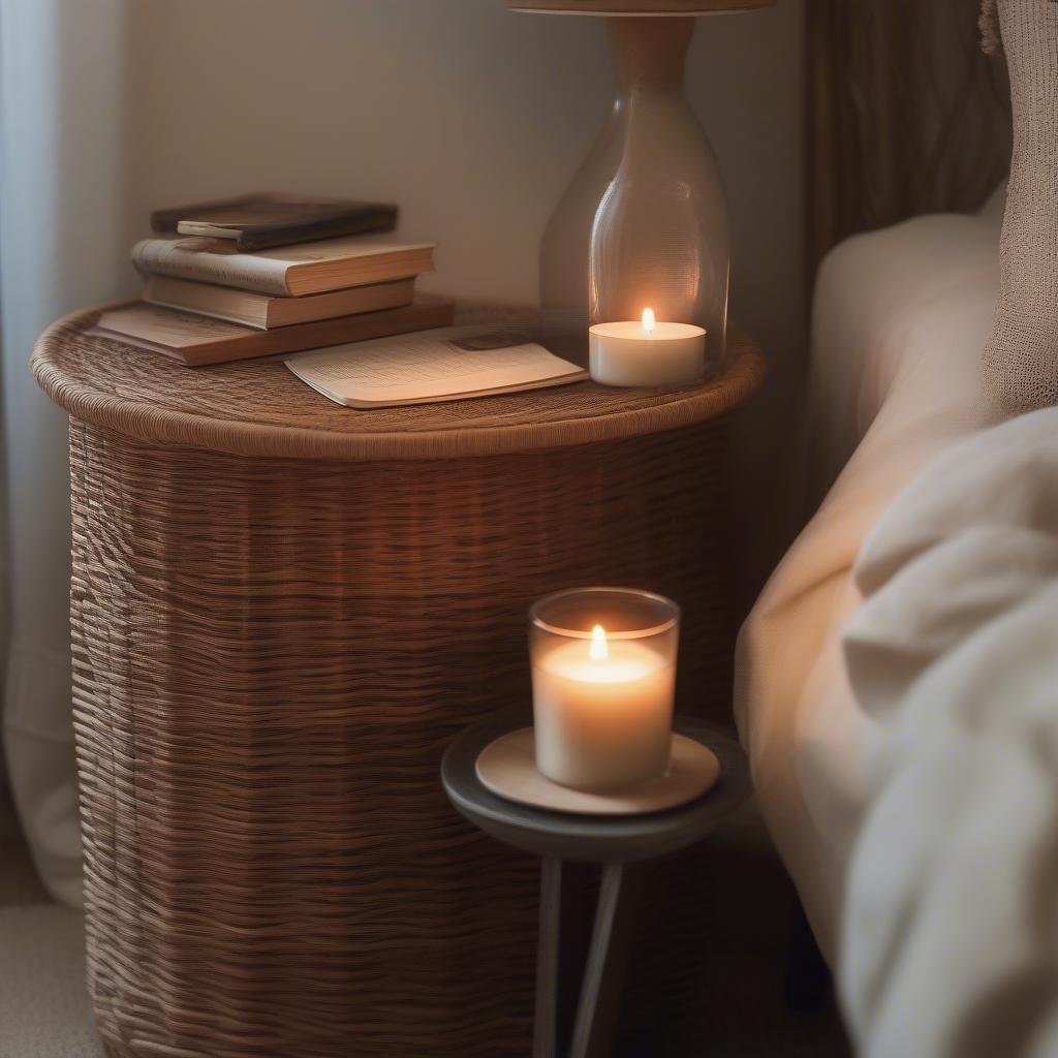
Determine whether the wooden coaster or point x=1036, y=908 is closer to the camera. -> Point x=1036, y=908.
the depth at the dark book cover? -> 1.38 m.
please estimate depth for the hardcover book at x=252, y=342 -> 1.33 m.
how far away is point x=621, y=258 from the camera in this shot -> 1.30 m.
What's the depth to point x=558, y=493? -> 1.23 m.
